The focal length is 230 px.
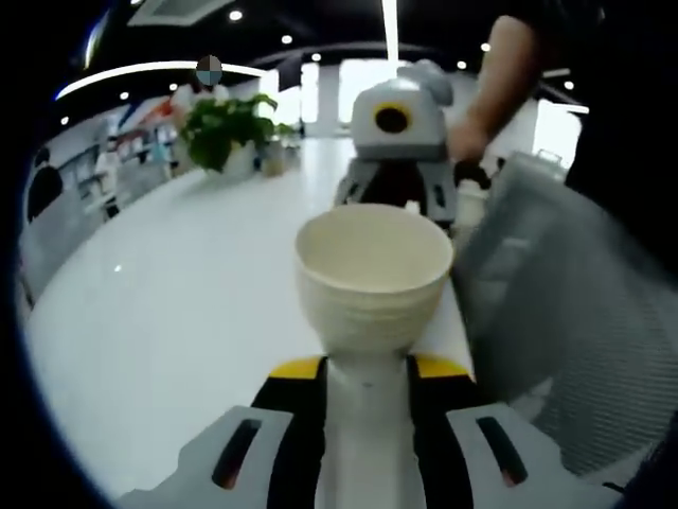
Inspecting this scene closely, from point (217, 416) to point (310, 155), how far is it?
1.044 m

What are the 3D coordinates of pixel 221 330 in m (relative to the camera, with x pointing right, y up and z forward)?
(-0.135, -0.067, 0.180)

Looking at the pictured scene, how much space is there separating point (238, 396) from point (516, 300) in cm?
25.4

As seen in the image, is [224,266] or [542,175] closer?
[542,175]

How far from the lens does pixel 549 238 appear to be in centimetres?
15.6

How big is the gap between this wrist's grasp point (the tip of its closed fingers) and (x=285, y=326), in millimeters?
97

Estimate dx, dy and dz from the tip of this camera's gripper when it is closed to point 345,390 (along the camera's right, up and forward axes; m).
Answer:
(-0.010, -0.045, 0.022)

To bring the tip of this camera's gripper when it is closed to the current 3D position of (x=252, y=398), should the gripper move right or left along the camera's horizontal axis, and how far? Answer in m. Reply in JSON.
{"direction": "left", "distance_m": 0.080}

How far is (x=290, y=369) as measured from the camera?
0.302 feet

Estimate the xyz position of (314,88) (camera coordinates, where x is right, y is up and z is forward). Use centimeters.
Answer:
(-113.0, 403.2, 406.2)

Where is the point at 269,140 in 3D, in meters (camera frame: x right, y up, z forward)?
(-0.281, 0.365, 0.572)

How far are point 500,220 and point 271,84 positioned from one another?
6171 mm

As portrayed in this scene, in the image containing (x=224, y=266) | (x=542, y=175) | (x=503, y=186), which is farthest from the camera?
(x=224, y=266)

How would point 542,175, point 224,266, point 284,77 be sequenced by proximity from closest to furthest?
point 542,175, point 224,266, point 284,77

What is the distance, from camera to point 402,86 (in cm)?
12.7

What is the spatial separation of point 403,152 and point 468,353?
0.593 feet

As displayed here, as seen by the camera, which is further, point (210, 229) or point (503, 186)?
point (210, 229)

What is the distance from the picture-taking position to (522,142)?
11.918 ft

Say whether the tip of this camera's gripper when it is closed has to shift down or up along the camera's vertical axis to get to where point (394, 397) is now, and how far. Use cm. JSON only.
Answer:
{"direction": "down", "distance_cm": 4.9}

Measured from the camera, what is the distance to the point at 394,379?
15.5cm

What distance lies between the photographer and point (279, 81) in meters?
1.586

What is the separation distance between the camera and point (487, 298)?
0.211m

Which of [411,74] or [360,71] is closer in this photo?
[411,74]

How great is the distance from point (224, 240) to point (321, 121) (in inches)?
212.18

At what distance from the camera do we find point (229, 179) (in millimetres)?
597

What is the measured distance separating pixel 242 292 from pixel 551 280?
30.9 cm

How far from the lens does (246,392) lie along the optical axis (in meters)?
0.135
